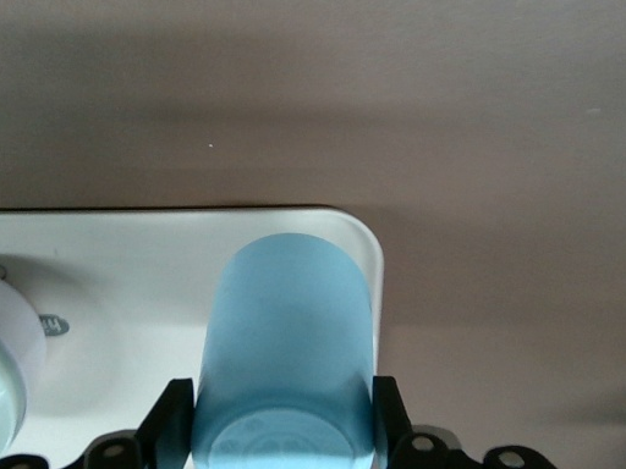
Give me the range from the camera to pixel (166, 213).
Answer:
262 mm
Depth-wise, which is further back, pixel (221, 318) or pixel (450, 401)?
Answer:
Pixel (450, 401)
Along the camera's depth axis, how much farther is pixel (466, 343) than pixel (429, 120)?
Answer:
62 mm
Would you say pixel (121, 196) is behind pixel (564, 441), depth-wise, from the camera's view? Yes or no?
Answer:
No
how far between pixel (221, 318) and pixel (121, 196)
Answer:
124 mm
